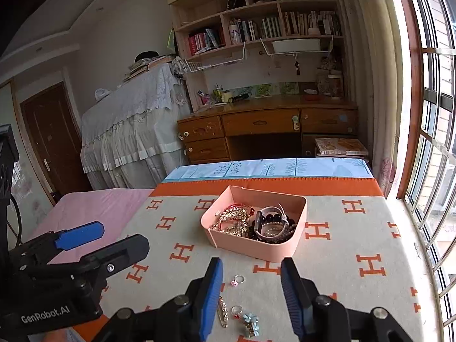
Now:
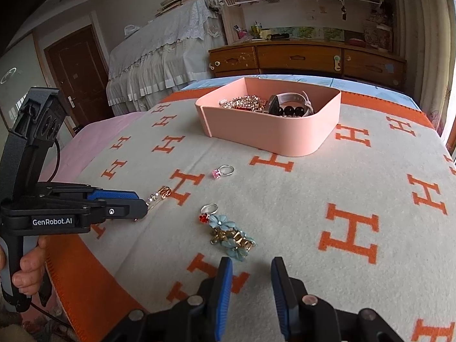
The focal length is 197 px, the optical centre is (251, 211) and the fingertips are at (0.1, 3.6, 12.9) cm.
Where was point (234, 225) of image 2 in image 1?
[258, 317]
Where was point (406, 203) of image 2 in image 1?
[355, 278]
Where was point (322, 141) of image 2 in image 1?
[297, 244]
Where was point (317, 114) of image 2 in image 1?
[293, 234]
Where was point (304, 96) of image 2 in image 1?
[280, 210]
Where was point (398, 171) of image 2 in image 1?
[350, 255]
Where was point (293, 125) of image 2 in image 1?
[278, 246]
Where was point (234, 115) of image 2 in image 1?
[235, 239]
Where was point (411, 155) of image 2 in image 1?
[360, 236]
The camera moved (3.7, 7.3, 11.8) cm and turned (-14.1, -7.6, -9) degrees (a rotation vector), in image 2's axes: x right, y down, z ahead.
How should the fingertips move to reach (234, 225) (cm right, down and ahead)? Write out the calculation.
Match in image 1: (258, 317)
Lens distortion: too large to triangulate
Estimated depth ≈ 14.9 cm
Right of the camera = (x − centre x) × depth / focal length = (234 − 251) × 14.9 / 197 = -1.3 cm
Down from the camera = (y − centre y) × depth / focal length = (225 − 211) × 14.9 / 197 = 1.1 cm
Offset = (right, down, depth) − fingertips = (-1.3, 1.1, 14.9) − (0.1, 3.6, 12.9) = (-1.4, -2.5, 2.0) cm
Would the fingertips close on that exact spot? no
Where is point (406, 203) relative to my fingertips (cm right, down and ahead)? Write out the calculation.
Match in image 1: (355, 278)
Lens distortion: too large to triangulate
Estimated depth ≈ 14.1 cm
Right of the camera ≈ 14.4 cm
Down from the camera ≈ -0.7 cm
Offset = (right, down, depth) − fingertips = (14.4, -0.7, 14.1) − (0.1, 3.6, 12.9) = (14.3, -4.3, 1.2) cm
Would the fingertips close on that exact spot? no
